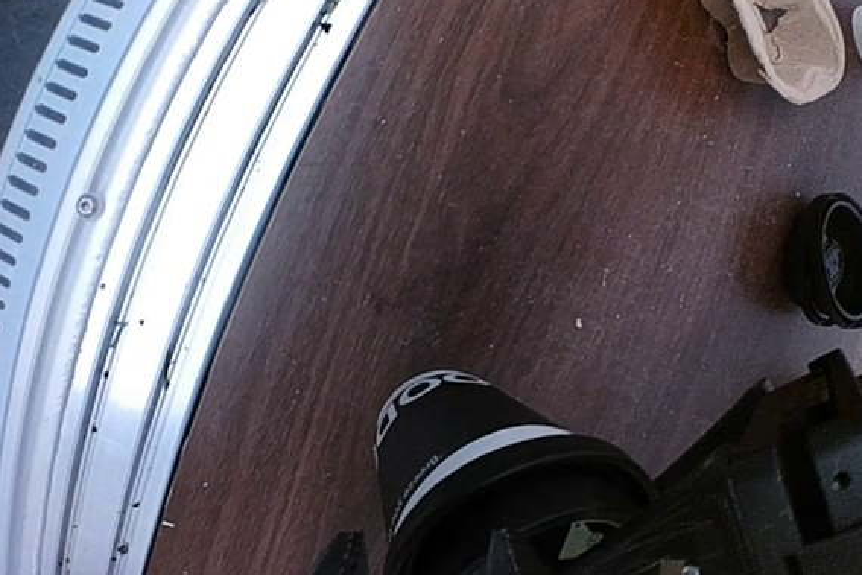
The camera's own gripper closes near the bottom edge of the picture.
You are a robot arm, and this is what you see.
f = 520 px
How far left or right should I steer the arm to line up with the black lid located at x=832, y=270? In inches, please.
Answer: 10.9 right
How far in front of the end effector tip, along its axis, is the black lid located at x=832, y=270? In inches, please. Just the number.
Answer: 7.5
